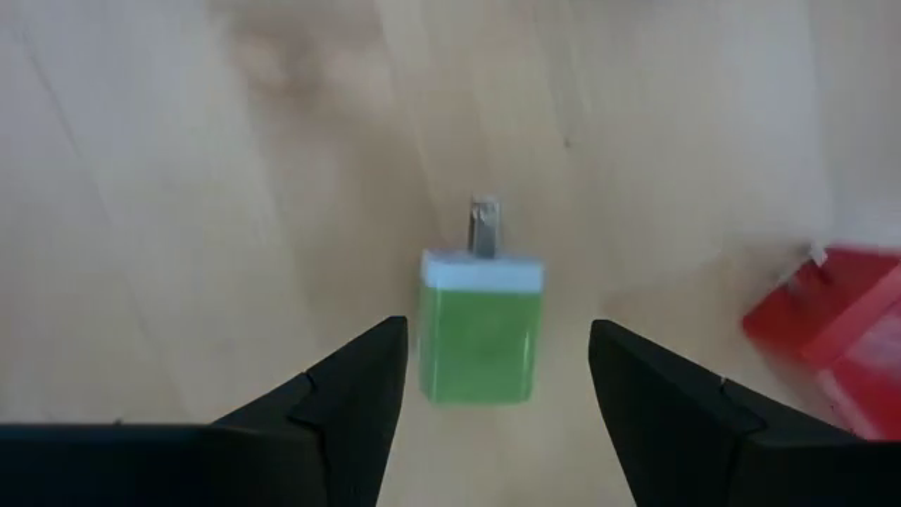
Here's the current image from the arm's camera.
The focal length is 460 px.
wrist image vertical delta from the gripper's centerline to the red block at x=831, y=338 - Down by 0.017 metres.
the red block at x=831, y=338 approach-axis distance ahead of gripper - 0.029 metres.
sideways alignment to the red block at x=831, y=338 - Right by 0.109 metres.
